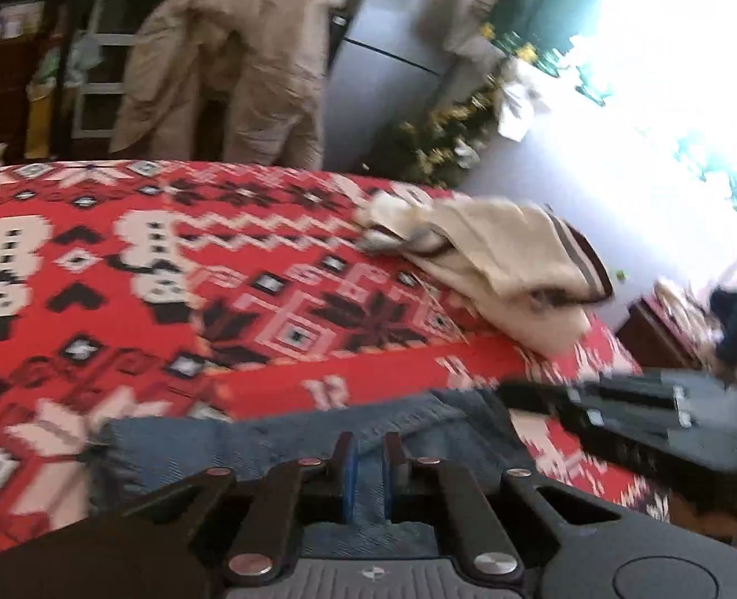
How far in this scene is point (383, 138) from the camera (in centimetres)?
165.1

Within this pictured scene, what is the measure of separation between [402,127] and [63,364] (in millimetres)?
1594

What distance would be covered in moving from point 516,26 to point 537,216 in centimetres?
119.7

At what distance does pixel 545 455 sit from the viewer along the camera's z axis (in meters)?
0.294

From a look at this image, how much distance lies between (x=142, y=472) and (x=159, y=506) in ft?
0.315

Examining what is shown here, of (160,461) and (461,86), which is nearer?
(160,461)

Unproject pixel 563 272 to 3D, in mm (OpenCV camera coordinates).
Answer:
(171, -27, 341)

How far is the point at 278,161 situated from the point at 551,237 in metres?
0.953

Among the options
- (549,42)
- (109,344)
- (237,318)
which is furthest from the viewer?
(549,42)

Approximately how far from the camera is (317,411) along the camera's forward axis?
0.748 ft

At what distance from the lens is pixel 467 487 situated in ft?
0.268

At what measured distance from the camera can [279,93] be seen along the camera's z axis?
0.878 meters

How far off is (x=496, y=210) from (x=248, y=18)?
77.2cm

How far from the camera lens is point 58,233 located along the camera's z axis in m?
0.268

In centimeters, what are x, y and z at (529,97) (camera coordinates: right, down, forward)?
(56.3, -73.7, 129.1)

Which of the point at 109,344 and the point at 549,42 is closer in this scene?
the point at 109,344

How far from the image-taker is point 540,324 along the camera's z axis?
373 millimetres

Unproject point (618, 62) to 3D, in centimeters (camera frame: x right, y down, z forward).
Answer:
(72.9, -73.6, 92.9)

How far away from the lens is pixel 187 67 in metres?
0.828

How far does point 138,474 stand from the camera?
0.467ft

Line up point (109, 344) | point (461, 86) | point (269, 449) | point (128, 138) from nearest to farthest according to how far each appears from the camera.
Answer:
point (269, 449) < point (109, 344) < point (128, 138) < point (461, 86)

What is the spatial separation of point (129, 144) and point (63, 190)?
793 millimetres

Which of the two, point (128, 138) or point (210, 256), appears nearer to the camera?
point (210, 256)
